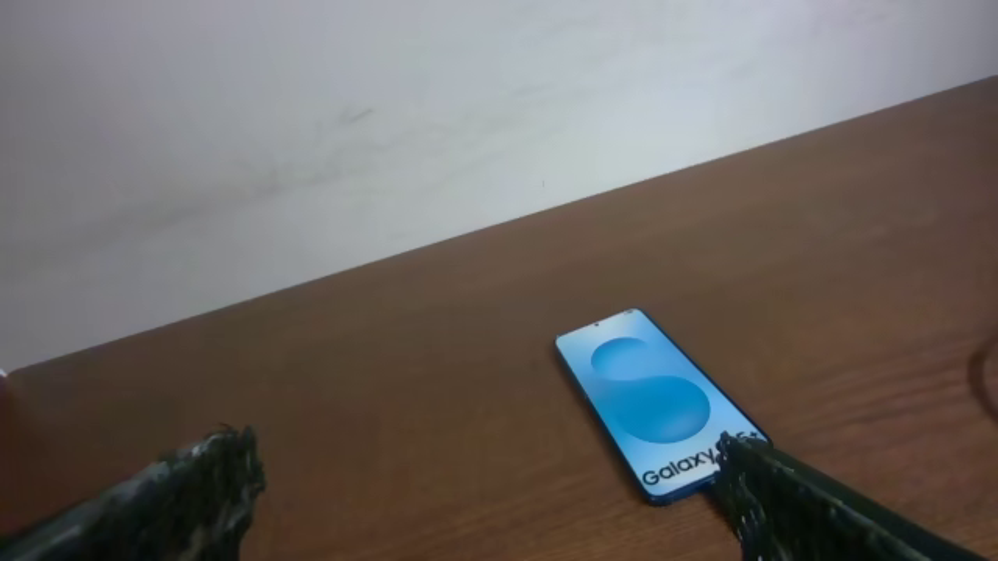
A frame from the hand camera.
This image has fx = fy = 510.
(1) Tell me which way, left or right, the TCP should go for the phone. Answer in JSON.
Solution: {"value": "right"}
